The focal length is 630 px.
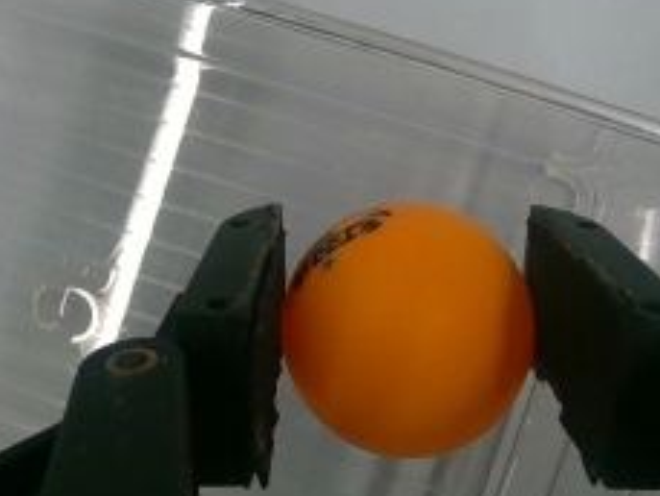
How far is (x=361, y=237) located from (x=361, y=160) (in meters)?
0.087

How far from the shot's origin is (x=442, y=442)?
7.7 centimetres

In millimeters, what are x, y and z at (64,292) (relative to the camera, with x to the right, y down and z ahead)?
(-75, 12, 180)

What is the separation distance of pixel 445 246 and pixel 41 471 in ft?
0.171

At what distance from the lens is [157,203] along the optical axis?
17.3 centimetres

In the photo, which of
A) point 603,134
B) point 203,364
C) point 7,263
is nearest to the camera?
point 203,364

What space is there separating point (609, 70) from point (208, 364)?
0.445 feet

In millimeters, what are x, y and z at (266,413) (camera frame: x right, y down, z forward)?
(-8, 21, 80)

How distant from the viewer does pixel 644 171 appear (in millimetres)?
160

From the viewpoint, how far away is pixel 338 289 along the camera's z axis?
0.077 m

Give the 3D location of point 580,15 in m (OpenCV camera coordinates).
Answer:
(0.065, -0.060, 0.156)

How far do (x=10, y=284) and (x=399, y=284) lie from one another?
5.73 inches

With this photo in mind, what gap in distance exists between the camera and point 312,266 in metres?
0.083

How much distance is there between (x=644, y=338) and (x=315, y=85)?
118 millimetres

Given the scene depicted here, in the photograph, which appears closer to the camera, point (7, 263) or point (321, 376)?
point (321, 376)

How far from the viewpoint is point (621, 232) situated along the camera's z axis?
0.163m

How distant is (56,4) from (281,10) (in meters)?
0.062

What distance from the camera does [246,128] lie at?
168 millimetres

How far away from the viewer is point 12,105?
175mm

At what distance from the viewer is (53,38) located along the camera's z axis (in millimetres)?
171

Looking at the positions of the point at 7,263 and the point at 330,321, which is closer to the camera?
the point at 330,321

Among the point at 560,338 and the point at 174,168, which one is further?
the point at 174,168

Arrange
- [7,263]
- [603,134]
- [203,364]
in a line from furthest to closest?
[7,263], [603,134], [203,364]
